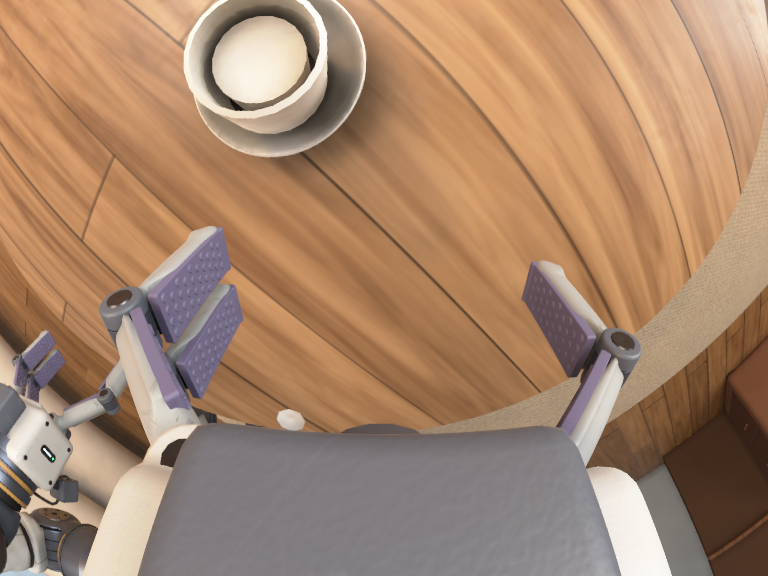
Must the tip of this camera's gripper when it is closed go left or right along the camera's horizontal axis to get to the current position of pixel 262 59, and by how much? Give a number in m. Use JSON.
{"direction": "left", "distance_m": 0.072}

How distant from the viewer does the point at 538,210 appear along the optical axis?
1.006 feet

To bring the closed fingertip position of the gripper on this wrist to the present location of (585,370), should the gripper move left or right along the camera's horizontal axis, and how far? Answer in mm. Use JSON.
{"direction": "right", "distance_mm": 67}

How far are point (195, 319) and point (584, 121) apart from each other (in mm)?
342

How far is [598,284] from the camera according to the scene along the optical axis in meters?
0.348

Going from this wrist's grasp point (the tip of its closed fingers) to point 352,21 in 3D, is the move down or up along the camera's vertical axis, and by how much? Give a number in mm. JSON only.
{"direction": "up", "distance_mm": 180}

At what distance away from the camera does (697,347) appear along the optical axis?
39.35 inches

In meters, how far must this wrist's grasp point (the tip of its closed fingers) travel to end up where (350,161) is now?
0.190

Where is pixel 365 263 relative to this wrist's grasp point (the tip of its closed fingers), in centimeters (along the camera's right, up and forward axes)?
(-1.7, 2.0, 20.6)

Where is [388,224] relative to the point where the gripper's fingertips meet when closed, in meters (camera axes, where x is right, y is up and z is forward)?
(0.006, 0.055, 0.185)

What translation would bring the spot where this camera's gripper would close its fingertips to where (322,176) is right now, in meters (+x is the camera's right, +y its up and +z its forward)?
(-0.054, 0.096, 0.161)

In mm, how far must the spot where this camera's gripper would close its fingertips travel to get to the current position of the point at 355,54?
188

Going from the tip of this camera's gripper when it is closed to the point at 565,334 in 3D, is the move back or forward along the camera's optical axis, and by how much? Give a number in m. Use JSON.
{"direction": "back", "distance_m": 0.032}

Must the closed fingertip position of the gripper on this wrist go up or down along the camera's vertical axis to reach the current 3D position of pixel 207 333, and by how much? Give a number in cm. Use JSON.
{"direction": "down", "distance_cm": 2.1}

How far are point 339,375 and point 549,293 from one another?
34.4 centimetres

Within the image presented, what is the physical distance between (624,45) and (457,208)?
0.249 metres

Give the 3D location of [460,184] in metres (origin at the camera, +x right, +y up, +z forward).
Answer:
(0.070, 0.094, 0.296)

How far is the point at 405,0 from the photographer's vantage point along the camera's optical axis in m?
0.212

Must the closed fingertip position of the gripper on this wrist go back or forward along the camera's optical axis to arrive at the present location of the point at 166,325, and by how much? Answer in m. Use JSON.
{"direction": "back", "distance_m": 0.048}

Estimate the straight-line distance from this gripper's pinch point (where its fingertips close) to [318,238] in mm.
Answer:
206
